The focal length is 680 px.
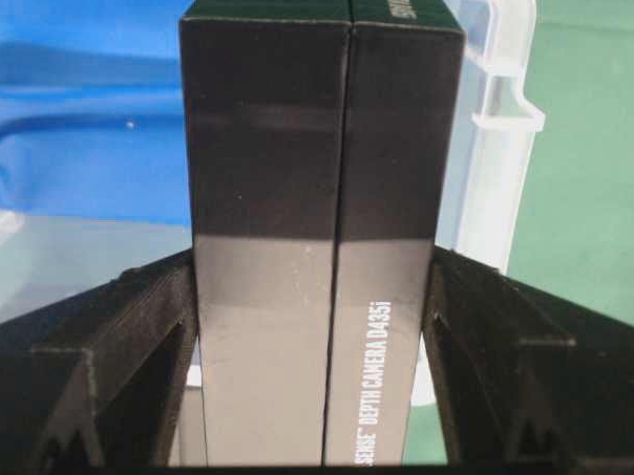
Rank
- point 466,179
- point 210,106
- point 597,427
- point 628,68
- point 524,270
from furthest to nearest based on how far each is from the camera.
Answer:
point 524,270
point 628,68
point 466,179
point 210,106
point 597,427

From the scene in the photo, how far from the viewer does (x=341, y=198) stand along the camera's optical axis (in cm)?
13.8

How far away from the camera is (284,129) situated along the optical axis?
0.421 ft

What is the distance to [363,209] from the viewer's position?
140 mm

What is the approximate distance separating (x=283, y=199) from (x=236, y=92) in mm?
25

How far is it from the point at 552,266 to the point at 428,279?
348 millimetres

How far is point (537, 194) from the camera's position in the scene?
44.2cm

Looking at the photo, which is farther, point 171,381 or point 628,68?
point 628,68

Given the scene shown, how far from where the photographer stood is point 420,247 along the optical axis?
145 millimetres

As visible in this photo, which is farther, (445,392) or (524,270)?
(524,270)

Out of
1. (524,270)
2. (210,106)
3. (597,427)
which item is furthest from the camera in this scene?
(524,270)

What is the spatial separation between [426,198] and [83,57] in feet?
1.03

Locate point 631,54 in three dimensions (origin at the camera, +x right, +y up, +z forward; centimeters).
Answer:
(18.8, 11.0, 40.8)

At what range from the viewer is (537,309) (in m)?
0.11

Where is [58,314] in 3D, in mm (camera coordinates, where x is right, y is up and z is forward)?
(-41, -12, 107)

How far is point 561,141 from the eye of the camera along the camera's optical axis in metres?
0.43

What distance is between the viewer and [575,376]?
0.08 m

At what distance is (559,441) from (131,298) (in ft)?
0.23

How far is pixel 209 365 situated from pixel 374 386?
4.0 centimetres

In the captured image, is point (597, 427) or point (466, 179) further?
point (466, 179)

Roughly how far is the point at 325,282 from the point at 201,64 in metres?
0.06

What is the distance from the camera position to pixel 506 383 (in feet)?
0.33

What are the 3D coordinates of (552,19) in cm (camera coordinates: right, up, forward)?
(13.9, 12.8, 40.3)
